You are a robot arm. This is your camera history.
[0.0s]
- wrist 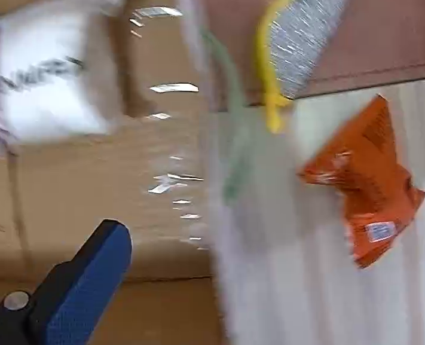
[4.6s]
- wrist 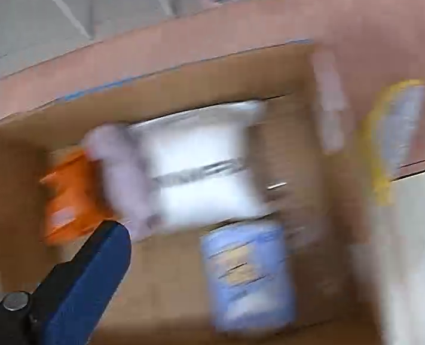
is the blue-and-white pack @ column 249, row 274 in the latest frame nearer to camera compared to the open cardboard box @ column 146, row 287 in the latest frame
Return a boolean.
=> True
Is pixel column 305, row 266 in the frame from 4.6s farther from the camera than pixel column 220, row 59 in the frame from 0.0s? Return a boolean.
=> True
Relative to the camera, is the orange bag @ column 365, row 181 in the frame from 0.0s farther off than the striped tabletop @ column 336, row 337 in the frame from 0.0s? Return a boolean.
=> False
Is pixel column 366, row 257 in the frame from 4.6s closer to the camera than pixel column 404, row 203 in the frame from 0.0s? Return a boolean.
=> False
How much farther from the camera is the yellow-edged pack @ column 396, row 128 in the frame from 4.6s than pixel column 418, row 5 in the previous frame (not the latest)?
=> 100 mm.
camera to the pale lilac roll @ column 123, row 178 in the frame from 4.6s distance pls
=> 353 mm.
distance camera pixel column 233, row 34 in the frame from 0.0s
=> 255 mm.
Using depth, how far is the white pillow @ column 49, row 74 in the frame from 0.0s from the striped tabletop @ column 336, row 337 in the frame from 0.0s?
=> 293 mm.
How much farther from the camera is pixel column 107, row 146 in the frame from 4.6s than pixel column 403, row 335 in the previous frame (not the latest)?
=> 88 mm.
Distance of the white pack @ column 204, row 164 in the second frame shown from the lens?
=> 326 mm.
